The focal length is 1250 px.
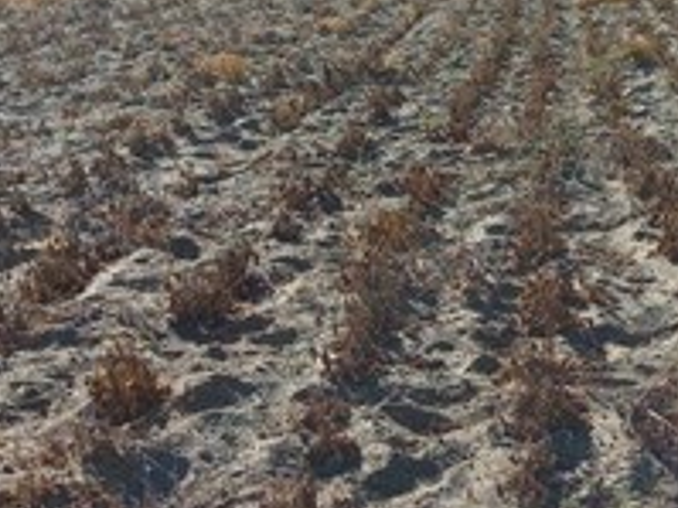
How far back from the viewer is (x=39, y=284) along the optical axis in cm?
1030

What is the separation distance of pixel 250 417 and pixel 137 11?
24931 millimetres

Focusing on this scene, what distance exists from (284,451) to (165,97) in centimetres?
1210

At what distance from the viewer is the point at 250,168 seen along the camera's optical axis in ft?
47.1

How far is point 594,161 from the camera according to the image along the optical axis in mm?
13624

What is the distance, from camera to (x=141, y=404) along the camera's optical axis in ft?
26.3

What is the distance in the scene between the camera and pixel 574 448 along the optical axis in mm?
7158

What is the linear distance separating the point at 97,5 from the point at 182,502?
91.8 feet

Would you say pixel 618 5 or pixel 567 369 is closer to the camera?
pixel 567 369

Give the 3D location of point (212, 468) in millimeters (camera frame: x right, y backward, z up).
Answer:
(-670, -7292, -1194)

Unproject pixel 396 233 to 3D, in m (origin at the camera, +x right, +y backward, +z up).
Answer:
(0.52, -11.00, 0.18)

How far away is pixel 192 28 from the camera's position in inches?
1070

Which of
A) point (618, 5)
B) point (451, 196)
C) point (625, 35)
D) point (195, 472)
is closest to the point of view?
point (195, 472)

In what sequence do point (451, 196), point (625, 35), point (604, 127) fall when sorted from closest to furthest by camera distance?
point (451, 196) < point (604, 127) < point (625, 35)

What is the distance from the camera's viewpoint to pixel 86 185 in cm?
1370

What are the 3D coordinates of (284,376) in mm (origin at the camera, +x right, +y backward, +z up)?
(-328, -8449, -800)

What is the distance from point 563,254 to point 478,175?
118 inches

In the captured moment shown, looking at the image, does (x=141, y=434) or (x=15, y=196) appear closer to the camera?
(x=141, y=434)

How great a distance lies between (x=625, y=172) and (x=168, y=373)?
20.3 feet

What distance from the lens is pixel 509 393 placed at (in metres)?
7.95

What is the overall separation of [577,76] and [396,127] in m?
4.26

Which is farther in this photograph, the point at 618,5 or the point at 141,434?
the point at 618,5

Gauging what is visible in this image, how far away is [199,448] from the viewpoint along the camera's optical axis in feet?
24.7
